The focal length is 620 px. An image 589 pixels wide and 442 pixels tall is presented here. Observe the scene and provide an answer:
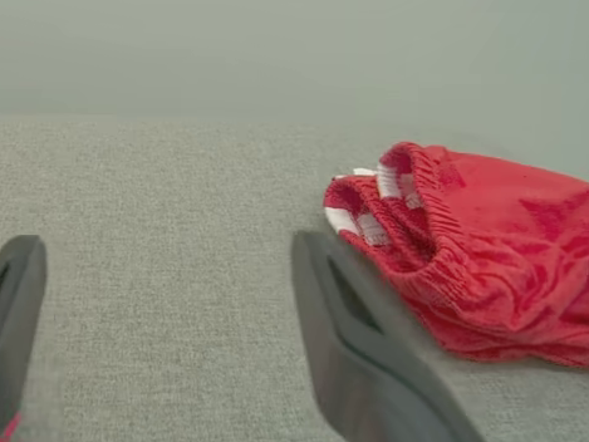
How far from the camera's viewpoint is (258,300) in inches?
11.58

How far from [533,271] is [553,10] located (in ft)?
2.07

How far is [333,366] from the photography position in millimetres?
86

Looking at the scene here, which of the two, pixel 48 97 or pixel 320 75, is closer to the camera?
pixel 48 97

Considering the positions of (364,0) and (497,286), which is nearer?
(497,286)

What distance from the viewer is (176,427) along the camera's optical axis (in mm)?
227

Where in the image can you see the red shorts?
(533, 261)

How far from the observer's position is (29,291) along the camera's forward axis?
0.09 m

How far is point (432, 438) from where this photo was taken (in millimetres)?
74

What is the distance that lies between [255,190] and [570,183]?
17.0cm

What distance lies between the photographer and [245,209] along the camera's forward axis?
0.36 metres

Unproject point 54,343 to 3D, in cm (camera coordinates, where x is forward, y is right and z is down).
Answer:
(24.4, -9.8, 5.2)

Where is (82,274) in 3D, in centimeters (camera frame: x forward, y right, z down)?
(28.3, -10.0, 2.6)

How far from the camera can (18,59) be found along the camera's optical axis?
2.298 feet

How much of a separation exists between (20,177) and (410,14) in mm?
581

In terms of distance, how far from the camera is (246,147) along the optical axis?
439mm

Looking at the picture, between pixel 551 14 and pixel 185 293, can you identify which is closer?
pixel 185 293

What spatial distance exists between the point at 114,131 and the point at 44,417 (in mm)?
259
